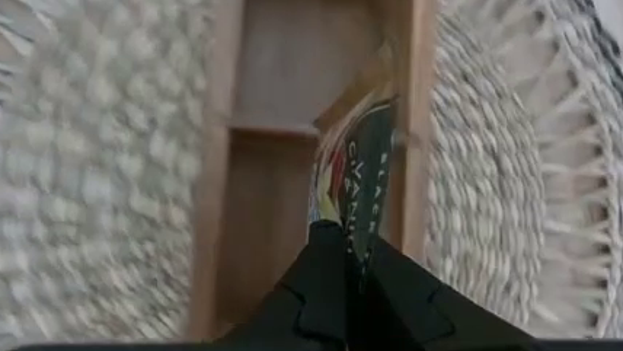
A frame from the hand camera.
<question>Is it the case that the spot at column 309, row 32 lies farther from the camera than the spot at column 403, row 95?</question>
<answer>Yes</answer>
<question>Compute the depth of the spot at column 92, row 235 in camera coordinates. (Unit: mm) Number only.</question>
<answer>194</answer>
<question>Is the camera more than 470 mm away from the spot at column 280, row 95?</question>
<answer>No</answer>
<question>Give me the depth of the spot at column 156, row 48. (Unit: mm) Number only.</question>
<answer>204</answer>
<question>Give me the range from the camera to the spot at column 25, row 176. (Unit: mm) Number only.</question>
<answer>191</answer>
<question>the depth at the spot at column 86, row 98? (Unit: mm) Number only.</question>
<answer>197</answer>
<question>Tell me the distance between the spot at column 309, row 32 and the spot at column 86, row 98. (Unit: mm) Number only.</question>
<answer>99</answer>
